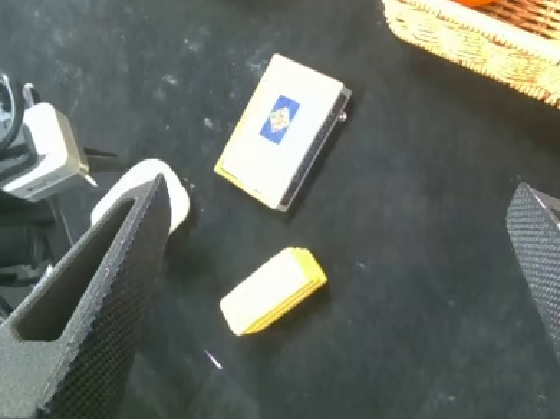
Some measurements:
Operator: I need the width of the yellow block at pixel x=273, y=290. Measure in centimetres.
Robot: 3.4
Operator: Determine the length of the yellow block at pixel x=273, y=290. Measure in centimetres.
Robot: 7.3
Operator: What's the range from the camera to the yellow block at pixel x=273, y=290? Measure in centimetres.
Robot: 30.2
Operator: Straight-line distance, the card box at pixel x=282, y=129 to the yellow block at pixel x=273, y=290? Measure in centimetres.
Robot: 11.3
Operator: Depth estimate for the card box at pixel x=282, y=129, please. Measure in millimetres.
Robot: 331
